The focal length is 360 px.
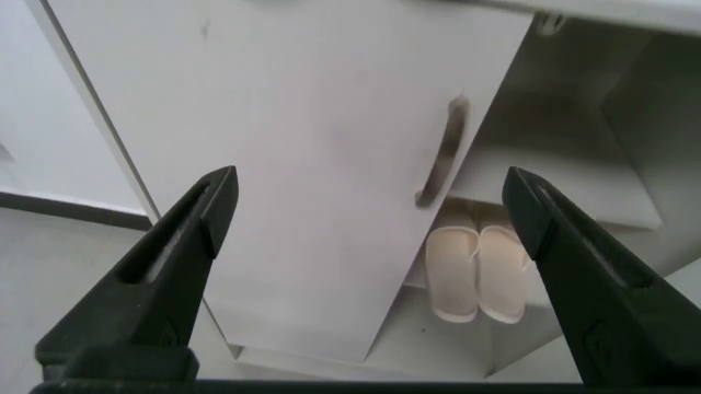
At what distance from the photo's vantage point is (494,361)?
612mm

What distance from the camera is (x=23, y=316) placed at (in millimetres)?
737

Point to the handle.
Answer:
[439,153]

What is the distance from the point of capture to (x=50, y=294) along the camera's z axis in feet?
2.508

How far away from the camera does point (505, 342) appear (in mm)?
605

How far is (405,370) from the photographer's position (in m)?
0.599
